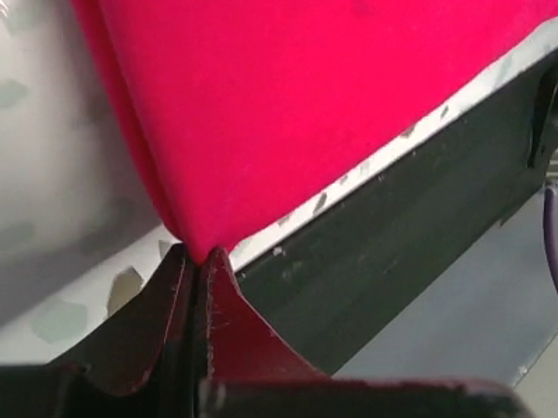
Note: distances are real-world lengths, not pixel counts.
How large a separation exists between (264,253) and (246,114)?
76 mm

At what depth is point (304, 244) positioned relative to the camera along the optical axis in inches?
8.83

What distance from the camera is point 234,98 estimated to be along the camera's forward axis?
0.142m

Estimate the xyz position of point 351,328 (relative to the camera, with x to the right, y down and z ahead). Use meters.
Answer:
(0.036, 0.061, 0.289)

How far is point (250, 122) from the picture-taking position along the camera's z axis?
0.149 meters

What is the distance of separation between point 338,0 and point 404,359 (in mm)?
284

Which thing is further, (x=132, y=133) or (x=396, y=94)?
(x=396, y=94)

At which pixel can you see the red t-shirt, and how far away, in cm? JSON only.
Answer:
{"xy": [334, 6], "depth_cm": 15.4}

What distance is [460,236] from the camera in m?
0.352

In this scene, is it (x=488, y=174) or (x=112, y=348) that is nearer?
(x=112, y=348)

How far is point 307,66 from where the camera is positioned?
0.512 feet

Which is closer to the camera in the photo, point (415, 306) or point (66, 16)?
point (66, 16)

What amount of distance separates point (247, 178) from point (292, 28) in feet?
0.142

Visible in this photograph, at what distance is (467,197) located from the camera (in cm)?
33.3

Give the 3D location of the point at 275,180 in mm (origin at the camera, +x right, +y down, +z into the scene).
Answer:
(-1, -9, 165)

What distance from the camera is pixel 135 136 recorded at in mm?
132

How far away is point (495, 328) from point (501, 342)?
58 millimetres

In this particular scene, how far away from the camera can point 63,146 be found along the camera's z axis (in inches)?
4.96
